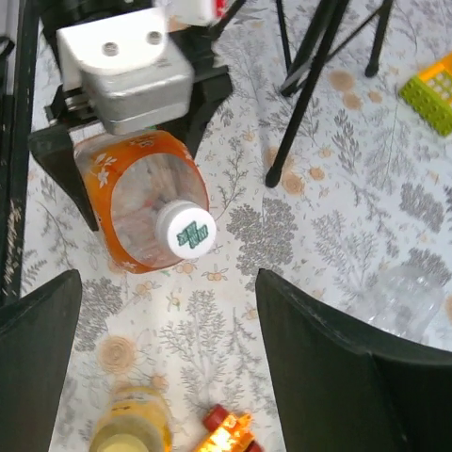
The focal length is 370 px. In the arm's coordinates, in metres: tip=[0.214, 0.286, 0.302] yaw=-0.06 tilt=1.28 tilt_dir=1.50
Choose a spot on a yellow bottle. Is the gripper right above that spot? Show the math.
Yellow bottle: at (136, 423)
Where the gripper would land: (160, 348)
Error right in the picture ≈ -0.016 m
Error up in the picture ≈ -0.061 m
Picture right, in the arm's axes = (cos(yaw), sin(yaw)) = (cos(-0.06), sin(-0.06)) = (0.998, -0.060)
Picture up, in the arm's axes = (-sin(yaw), cos(yaw)) = (0.060, 0.998)
Move = error right × picture right + error up × picture up = -0.016 × (0.998, -0.060) + (-0.061) × (0.060, 0.998) = (-0.020, -0.060) m
Goal = tip + move = (0.214, 0.286) + (-0.020, -0.060) = (0.194, 0.226) m
Length of the move = √((-0.020)² + (-0.060)²) = 0.063 m
Lined up (within 0.02 m)? 0.063 ≥ 0.02, so no
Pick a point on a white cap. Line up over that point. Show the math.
White cap: at (185, 226)
Where the gripper would land: (160, 348)
Error right in the picture ≈ 0.010 m
Error up in the picture ≈ 0.038 m
Picture right, in the arm's axes = (cos(yaw), sin(yaw)) = (cos(-0.06), sin(-0.06)) = (0.998, -0.060)
Picture up, in the arm's axes = (-sin(yaw), cos(yaw)) = (0.060, 0.998)
Move = error right × picture right + error up × picture up = 0.010 × (0.998, -0.060) + 0.038 × (0.060, 0.998) = (0.012, 0.037) m
Goal = tip + move = (0.214, 0.286) + (0.012, 0.037) = (0.226, 0.323) m
Length of the move = √(0.012² + 0.037²) = 0.039 m
Lined up before moving (within 0.02 m)? 0.039 ≥ 0.02, so no
